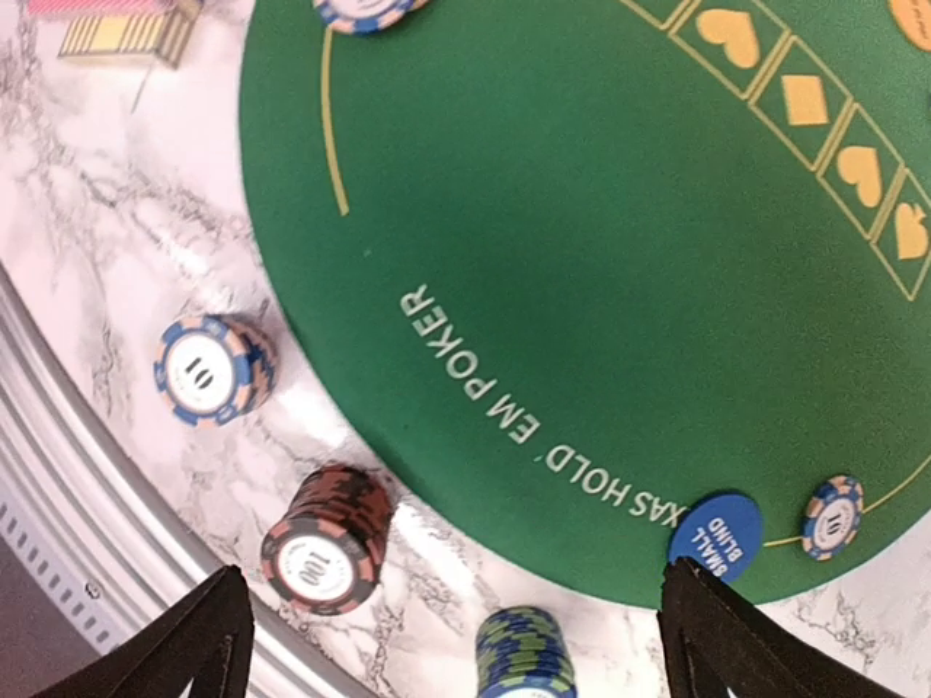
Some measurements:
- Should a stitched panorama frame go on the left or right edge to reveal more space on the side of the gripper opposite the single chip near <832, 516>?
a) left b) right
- a
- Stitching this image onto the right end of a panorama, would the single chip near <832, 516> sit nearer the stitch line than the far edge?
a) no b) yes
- a
